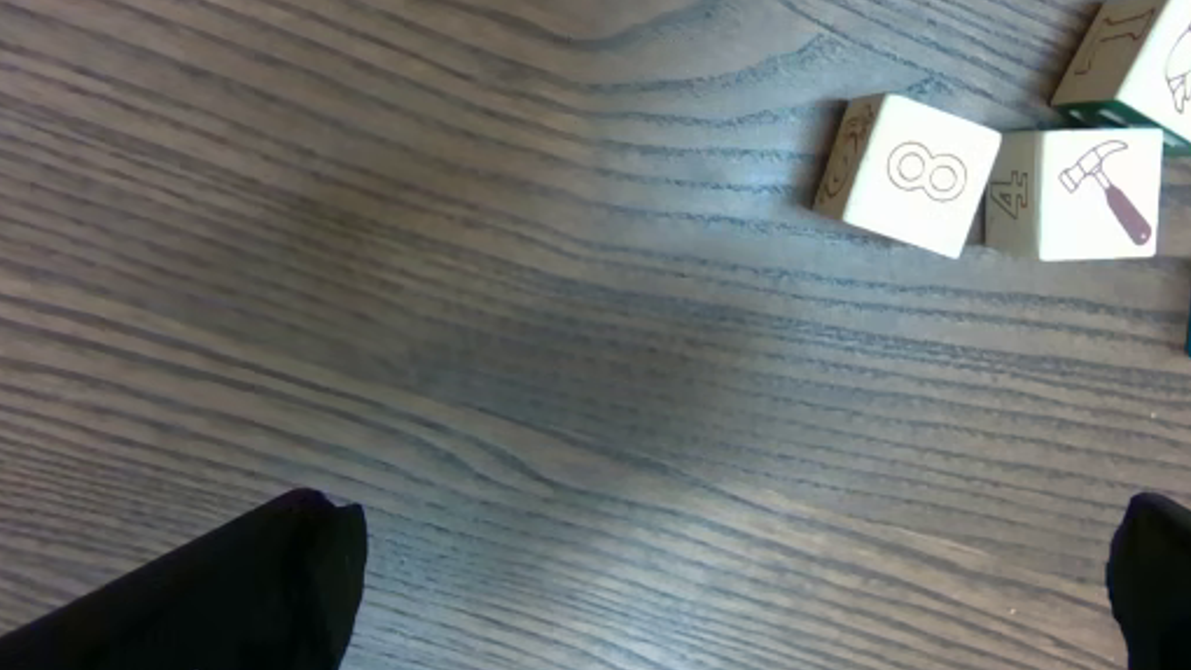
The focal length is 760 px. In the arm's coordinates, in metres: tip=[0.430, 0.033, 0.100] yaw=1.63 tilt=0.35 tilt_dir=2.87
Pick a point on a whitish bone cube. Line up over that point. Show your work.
Whitish bone cube: pixel (1073, 183)
Where the gripper would land: (654, 344)
Error right in the picture ~ 0.097 m
Error up in the picture ~ 0.044 m
Picture right, in the arm's axes = (cos(yaw), sin(yaw)) = (cos(1.63), sin(1.63)) = (-0.059, 0.998)
Picture up, in the arm's axes = (-sin(yaw), cos(yaw)) = (-0.998, -0.059)
Move = error right * picture right + error up * picture up = 0.097 * (-0.059, 0.998) + 0.044 * (-0.998, -0.059) = (-0.050, 0.094) m
Target = tip + move = (0.430, 0.033) + (-0.050, 0.094) = (0.380, 0.127) m
Distance to move = sqrt((-0.050)**2 + 0.094**2) = 0.106 m
Lined up already (within 0.02 m)? 0.106 >= 0.02, so no
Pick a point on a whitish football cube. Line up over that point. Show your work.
Whitish football cube: pixel (902, 185)
Where the gripper would land: (654, 344)
Error right in the picture ~ 0.054 m
Error up in the picture ~ 0.043 m
Picture right, in the arm's axes = (cos(yaw), sin(yaw)) = (cos(1.63), sin(1.63)) = (-0.059, 0.998)
Picture up, in the arm's axes = (-sin(yaw), cos(yaw)) = (-0.998, -0.059)
Move = error right * picture right + error up * picture up = 0.054 * (-0.059, 0.998) + 0.043 * (-0.998, -0.059) = (-0.046, 0.051) m
Target = tip + move = (0.430, 0.033) + (-0.046, 0.051) = (0.384, 0.084) m
Distance to move = sqrt((-0.046)**2 + 0.051**2) = 0.069 m
Lined up already (within 0.02 m)? 0.069 >= 0.02, so no
